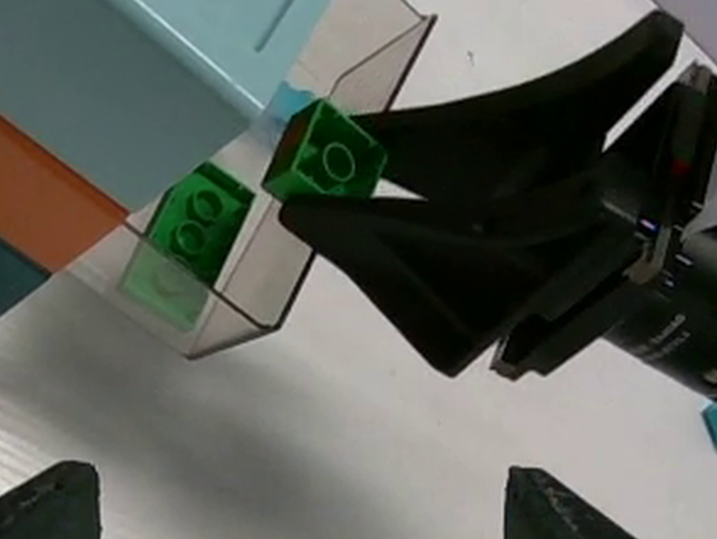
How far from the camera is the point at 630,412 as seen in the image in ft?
2.111

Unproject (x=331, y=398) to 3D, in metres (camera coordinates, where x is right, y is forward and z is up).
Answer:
(-0.014, 0.507, -0.069)

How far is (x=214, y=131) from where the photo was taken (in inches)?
9.41

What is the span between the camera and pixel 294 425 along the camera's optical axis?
1.604ft

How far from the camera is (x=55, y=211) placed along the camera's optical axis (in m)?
0.305

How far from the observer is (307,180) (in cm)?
32.0

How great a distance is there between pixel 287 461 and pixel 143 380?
0.086 metres

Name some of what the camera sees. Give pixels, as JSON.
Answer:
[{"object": "open clear drawer", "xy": [275, 280]}]

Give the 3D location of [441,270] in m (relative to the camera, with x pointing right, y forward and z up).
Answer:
(0.026, 0.307, -0.001)

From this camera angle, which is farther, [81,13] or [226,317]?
[226,317]

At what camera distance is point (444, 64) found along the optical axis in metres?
0.620

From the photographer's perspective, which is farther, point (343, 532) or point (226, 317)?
point (343, 532)

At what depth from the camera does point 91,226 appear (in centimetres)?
30.3

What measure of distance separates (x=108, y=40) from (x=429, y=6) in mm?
426

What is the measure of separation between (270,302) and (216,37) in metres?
0.120

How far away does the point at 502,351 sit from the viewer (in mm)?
320

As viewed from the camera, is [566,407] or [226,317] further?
[566,407]

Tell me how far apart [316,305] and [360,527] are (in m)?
0.121
